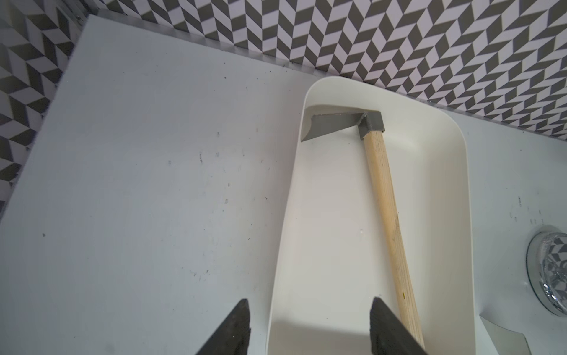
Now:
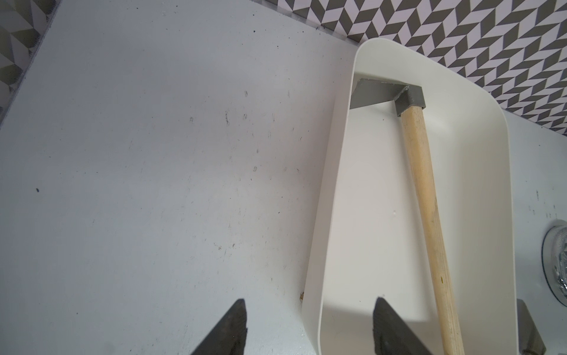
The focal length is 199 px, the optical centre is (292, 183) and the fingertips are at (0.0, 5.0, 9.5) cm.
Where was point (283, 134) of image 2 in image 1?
[252, 167]
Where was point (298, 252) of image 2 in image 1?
[267, 274]
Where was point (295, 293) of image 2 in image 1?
[264, 313]
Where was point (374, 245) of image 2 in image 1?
[339, 264]
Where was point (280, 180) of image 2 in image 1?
[250, 209]
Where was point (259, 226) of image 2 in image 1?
[231, 253]
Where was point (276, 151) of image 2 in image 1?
[246, 183]
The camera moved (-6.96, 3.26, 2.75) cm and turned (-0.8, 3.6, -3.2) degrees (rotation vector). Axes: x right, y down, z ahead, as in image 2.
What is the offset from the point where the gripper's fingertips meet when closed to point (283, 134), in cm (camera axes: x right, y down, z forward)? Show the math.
Same point in image 1: (252, 167)
Lens distortion: small
With the camera's turn undone = (252, 167) rotated by (0.8, -3.6, 3.2) degrees = (240, 161)
Shift in x = 240 - 283 = -43 px
Pixels from centre = 240 - 292 = -52 px
Depth = (focal length * move right - pixels from centre * move ahead) / shift = (199 * (-6.96) - (-52) * 2.75) / (-43) = (-1385.04 - (-143)) / (-43) = -1242.04 / (-43) = 28.9 cm
Right of the camera ~ -1.3 cm
Down from the camera ~ -6.7 cm
Offset = (right, down, depth) - fingertips = (-1.3, -6.7, 28.9) - (0.0, 5.0, 9.5) = (-1.3, -11.7, 19.4) cm
Between the fingers? no
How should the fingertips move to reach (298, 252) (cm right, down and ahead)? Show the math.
Same point in image 1: (267, 274)
Lens distortion: small
With the camera's turn undone = (267, 274) rotated by (0.8, -3.6, 3.2) degrees = (249, 270)
Shift in x = 249 - 298 = -49 px
Pixels from centre = 249 - 292 = -43 px
Depth = (focal length * move right - pixels from centre * move ahead) / shift = (199 * (-6.96) - (-43) * 2.75) / (-49) = (-1385.04 - (-118.25)) / (-49) = -1266.79 / (-49) = 25.9 cm
Right of the camera ~ 0.8 cm
Down from the camera ~ 8.4 cm
Offset = (right, down, depth) - fingertips = (0.8, 8.4, 25.9) - (0.0, 5.0, 9.5) = (0.8, 3.4, 16.4) cm
Between the fingers? no
